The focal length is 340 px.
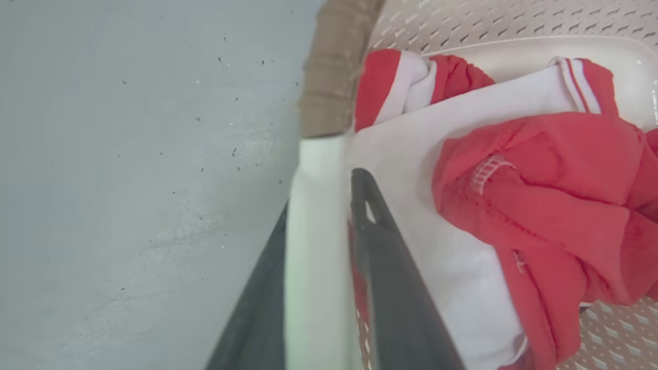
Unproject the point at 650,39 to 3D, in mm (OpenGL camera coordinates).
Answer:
(225, 101, -213)

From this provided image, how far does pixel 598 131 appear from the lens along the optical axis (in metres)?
0.16

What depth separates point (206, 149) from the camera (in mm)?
226

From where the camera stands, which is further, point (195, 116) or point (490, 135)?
point (195, 116)

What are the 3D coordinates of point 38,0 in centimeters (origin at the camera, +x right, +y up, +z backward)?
(-19.0, 12.1, -21.5)

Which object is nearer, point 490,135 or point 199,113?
point 490,135

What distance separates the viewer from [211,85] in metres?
0.23

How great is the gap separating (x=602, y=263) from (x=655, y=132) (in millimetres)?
148

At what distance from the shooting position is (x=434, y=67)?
0.581ft

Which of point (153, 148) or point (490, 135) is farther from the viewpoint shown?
point (153, 148)

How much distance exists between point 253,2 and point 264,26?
1.8cm

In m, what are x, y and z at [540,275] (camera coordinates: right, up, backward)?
(0.104, -0.044, -0.165)

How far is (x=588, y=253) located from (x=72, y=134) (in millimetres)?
305

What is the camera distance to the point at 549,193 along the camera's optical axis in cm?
15.4

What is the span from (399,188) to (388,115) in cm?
3.7

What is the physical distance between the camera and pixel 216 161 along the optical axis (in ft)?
0.74

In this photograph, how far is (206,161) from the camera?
0.23 meters

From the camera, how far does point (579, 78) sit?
17.7 centimetres

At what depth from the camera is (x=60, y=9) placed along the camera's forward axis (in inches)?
8.51

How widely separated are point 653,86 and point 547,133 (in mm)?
175

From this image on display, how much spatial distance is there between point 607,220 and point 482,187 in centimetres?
6.5
